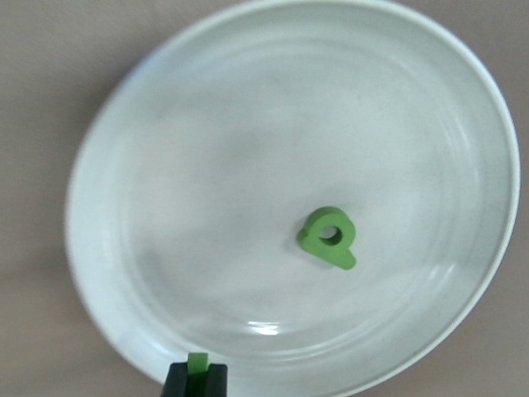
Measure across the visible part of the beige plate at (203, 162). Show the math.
Physical span ≈ 19.0 cm
Opposite edges: (67, 204), (517, 204)
Span in the image = 517 - 67 = 450 px
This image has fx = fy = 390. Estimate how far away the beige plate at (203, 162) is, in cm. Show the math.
Distance from the camera = focal length · physical span / span in the image = 390 · 19.0 / 450 = 16.5 cm
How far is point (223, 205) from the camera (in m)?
0.182
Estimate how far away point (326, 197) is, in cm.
18.4
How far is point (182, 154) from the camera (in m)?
0.169
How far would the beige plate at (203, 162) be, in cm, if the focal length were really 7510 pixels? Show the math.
Distance from the camera = focal length · physical span / span in the image = 7510 · 19.0 / 450 = 317.1 cm
